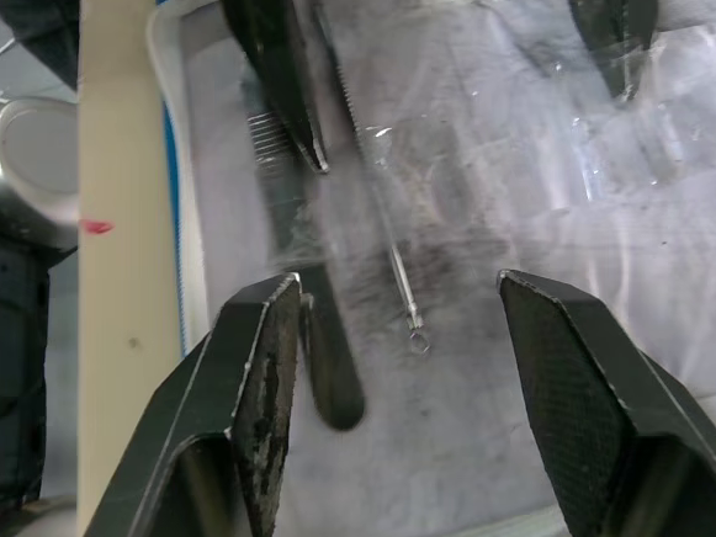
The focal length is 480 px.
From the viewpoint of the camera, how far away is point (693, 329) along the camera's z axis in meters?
0.097

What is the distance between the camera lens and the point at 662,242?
0.338ft

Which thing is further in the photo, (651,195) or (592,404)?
(651,195)

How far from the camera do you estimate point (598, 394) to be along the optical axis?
61mm

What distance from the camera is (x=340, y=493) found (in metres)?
0.098

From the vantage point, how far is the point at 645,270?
10.2cm

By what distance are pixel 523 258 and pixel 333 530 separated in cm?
6.9

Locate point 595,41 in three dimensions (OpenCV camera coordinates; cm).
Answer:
(5.9, -5.6, 11.7)

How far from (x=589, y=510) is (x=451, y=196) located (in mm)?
70

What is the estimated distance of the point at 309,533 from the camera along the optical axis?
0.097 metres

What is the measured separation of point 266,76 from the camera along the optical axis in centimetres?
10.8

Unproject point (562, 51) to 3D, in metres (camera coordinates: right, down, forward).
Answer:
(0.052, -0.055, 0.121)

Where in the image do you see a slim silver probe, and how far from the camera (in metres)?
[392, 253], 0.111 metres

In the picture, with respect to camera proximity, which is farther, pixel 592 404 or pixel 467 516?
pixel 467 516

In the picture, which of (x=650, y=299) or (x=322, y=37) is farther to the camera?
(x=322, y=37)

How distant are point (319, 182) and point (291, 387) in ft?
0.175

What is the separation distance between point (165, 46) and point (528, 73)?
0.103 m

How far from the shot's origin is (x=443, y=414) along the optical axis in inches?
3.94
